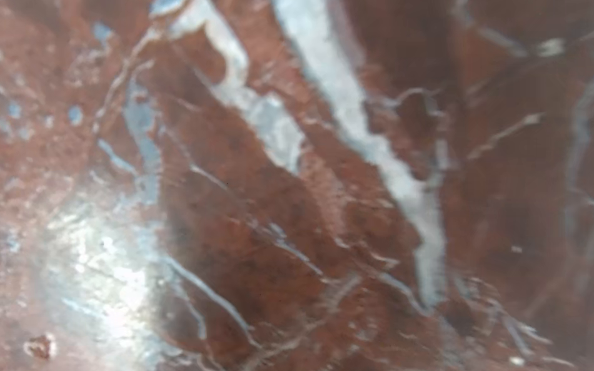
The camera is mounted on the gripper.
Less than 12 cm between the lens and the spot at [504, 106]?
yes
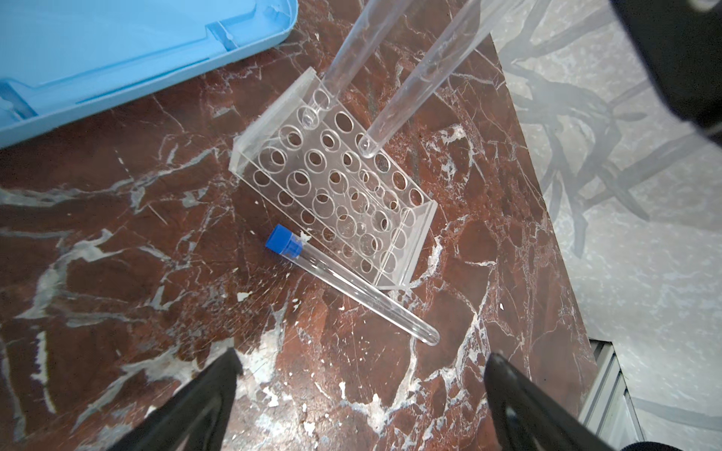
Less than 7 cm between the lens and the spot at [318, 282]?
no
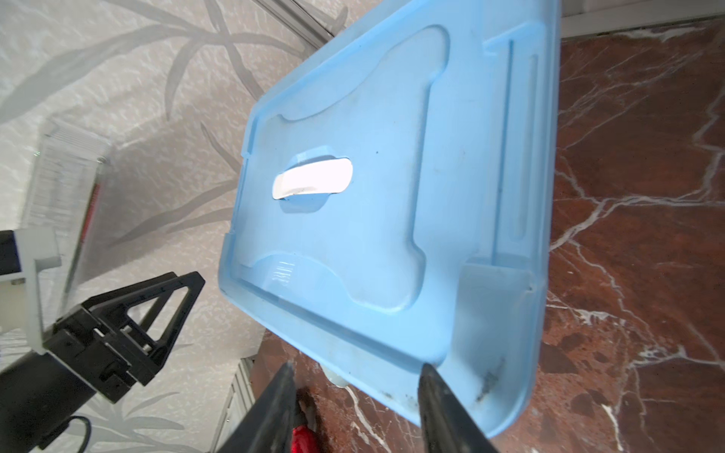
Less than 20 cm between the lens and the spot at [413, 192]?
yes
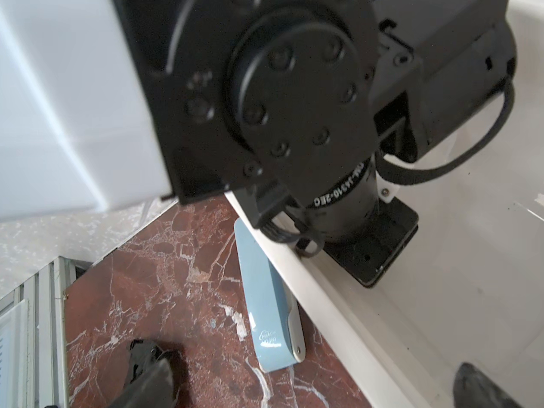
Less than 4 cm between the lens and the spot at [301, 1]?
no
